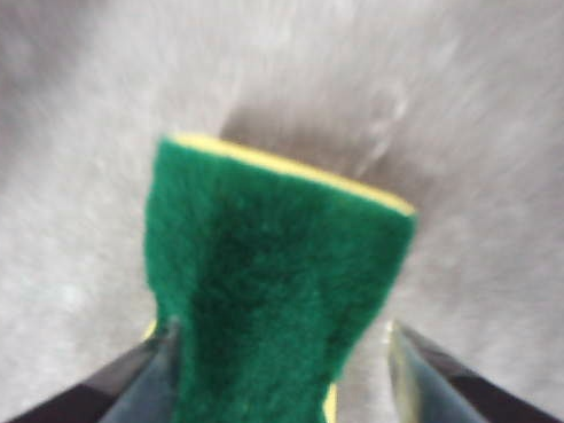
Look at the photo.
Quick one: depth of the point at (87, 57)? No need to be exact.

Somewhere near 17 centimeters.

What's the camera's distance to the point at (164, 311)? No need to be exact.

Estimated at 14 centimeters.

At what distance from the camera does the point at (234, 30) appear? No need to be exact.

About 17 centimeters.

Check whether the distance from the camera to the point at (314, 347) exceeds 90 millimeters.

yes

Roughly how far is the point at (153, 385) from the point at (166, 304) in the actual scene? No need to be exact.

Best guess: 4 centimeters.

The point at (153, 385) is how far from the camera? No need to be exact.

That's 10 centimeters.

